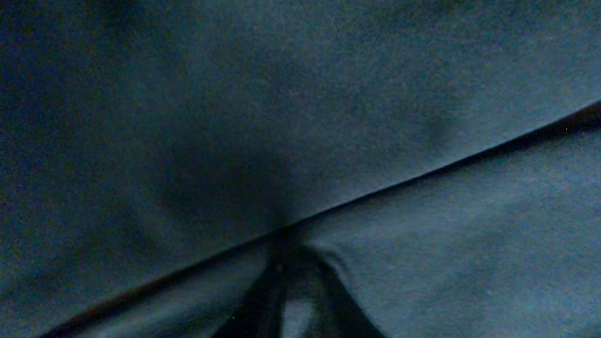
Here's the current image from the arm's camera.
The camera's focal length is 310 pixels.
Lateral offset, tool tip to the black fabric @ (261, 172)? [mm] Format: JSON Count right as positive.
Answer: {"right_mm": -10}
In the gripper frame, how far must I translate up or down so I'm aligned with the black fabric? [mm] Format: JSON Use signs: + is down.
Answer: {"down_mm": -34}
How far must you still advance to be level with the black fabric? [mm] Format: JSON
Answer: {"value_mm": 6}
